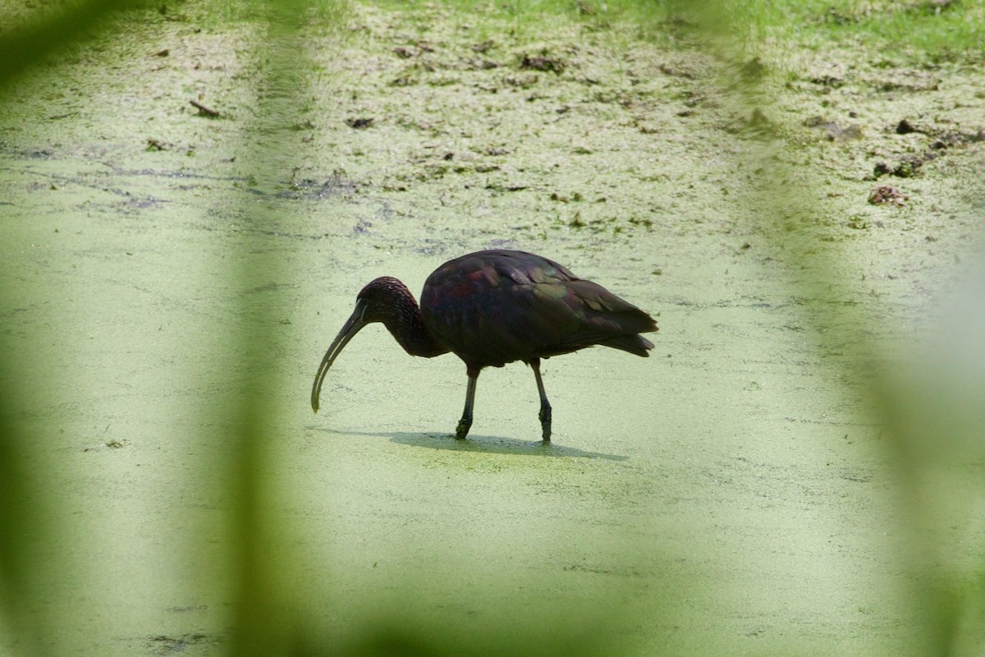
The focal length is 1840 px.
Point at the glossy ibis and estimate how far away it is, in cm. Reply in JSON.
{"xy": [494, 319], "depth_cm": 196.5}
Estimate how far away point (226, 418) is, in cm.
86.7
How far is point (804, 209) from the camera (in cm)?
86.5
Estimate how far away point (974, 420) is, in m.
0.881
